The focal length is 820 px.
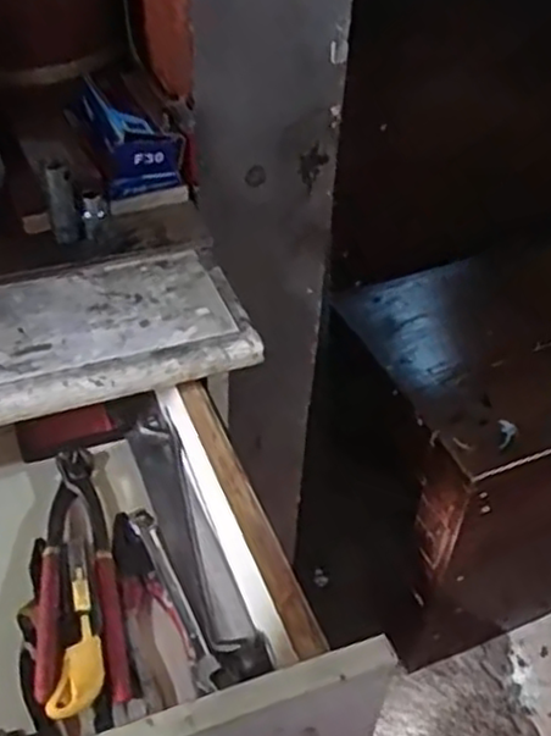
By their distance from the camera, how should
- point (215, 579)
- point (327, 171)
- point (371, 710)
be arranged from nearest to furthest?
point (371, 710) → point (215, 579) → point (327, 171)

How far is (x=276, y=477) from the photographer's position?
40.57 inches

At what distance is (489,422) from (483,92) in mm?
629

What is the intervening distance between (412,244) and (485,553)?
26.46 inches

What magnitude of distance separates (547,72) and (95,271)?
101.9cm

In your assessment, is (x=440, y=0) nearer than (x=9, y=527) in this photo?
No

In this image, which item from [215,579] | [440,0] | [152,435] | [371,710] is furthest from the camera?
[440,0]

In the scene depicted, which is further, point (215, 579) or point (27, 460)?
point (27, 460)

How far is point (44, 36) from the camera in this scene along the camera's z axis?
29.29 inches

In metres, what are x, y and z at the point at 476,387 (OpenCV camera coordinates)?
(0.296, 0.029, 1.218)

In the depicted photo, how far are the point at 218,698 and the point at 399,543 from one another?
979 millimetres

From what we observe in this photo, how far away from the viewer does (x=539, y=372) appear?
4.102 ft

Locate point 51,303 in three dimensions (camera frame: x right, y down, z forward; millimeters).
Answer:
(-178, -51, 655)

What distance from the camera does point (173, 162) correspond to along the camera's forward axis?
719 mm

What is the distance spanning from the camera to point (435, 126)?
1.40m

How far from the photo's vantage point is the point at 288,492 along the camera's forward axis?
1.05 meters

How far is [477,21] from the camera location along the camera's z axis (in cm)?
123.7

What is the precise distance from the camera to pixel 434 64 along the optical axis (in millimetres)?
1270

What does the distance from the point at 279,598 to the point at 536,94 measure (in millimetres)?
1184

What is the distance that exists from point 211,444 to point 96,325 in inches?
5.16

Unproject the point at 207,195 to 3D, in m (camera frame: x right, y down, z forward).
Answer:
(-0.063, -0.159, 0.770)

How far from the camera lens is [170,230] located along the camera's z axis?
2.337 ft

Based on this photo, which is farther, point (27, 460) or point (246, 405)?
point (246, 405)
